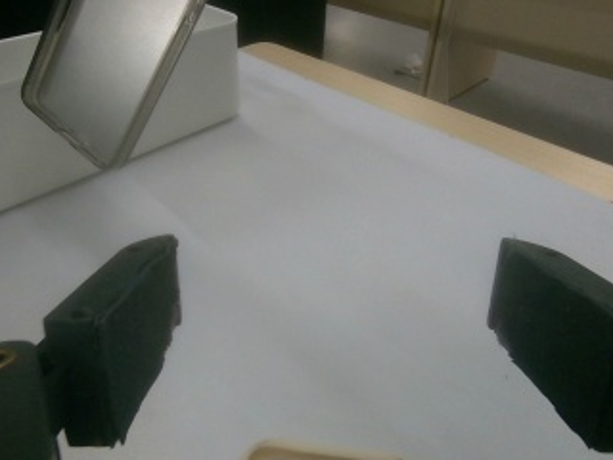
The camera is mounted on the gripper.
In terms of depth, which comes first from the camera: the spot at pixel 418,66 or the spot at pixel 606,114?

the spot at pixel 606,114

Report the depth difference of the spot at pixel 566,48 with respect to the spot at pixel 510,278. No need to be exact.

135 centimeters

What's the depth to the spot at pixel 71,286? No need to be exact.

26 centimeters

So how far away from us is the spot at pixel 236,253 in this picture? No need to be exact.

29 centimeters

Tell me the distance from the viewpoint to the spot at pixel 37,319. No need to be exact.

24 centimeters

